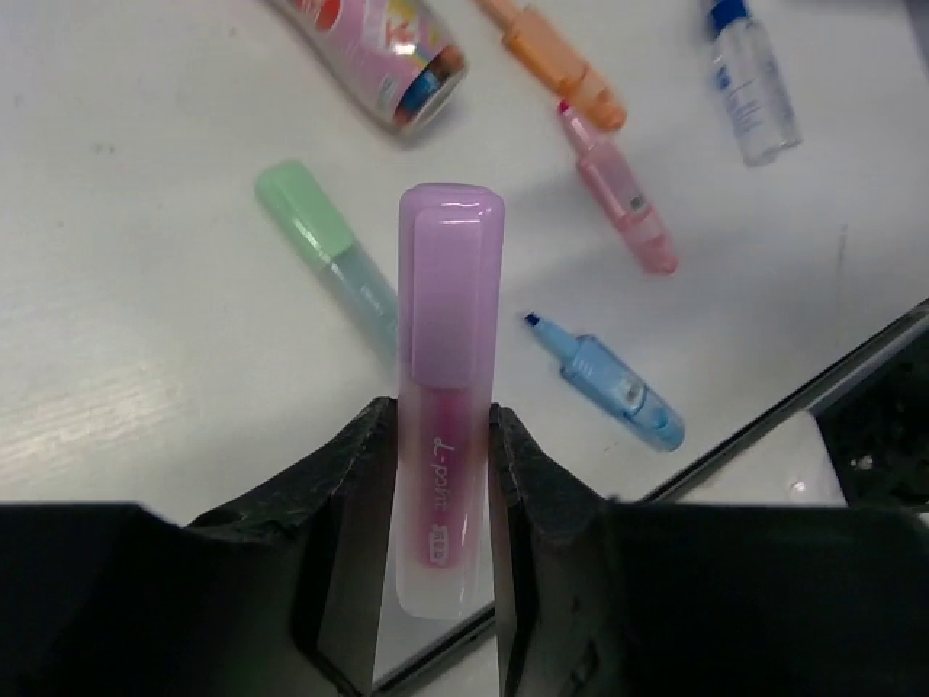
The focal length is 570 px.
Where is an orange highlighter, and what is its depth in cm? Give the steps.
Position in the image: (530, 37)
Edges: (537, 75), (568, 44)
Size in the image = √((568 − 537)² + (75 − 44)²) = 44 px
True size ≈ 2.5 cm
Depth = focal length × true size ÷ size in the image = 570 × 2.5 ÷ 44 = 32.4 cm
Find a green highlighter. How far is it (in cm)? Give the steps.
Position in the image: (295, 199)
Edges: (317, 273), (358, 243)
Size in the image = √((358 − 317)² + (273 − 243)²) = 51 px
True size ≈ 2.1 cm
Depth = focal length × true size ÷ size in the image = 570 × 2.1 ÷ 51 = 23.5 cm
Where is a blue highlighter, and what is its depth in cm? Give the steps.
Position in the image: (591, 369)
Edges: (588, 397), (620, 360)
Size in the image = √((620 − 588)² + (397 − 360)²) = 49 px
True size ≈ 2.6 cm
Depth = focal length × true size ÷ size in the image = 570 × 2.6 ÷ 49 = 30.2 cm
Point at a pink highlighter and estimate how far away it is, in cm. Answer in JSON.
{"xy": [450, 221], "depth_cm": 12.2}
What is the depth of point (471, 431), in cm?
14.0
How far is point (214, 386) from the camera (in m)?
0.223
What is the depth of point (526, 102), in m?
0.310
